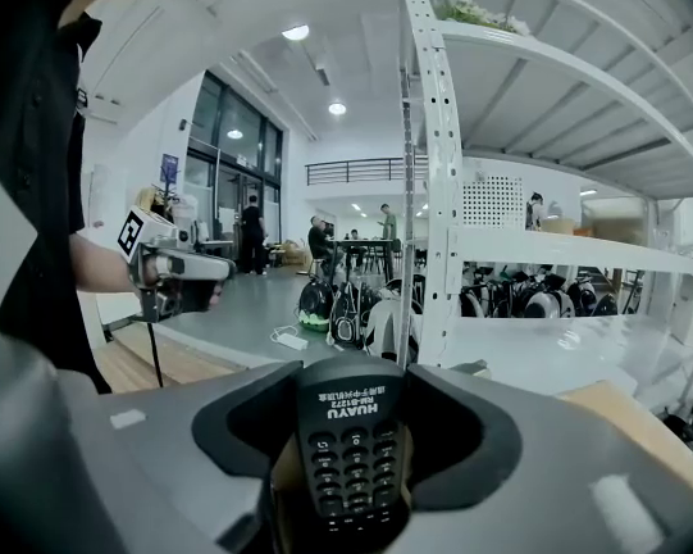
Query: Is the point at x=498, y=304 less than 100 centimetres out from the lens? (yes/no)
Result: no
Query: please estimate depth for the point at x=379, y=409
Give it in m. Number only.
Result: 0.088
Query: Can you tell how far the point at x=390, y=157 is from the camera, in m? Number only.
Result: 5.145
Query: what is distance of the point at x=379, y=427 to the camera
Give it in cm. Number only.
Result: 8.7
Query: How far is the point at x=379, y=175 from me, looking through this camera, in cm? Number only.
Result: 536.0
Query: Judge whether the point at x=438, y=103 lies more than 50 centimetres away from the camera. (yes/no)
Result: no
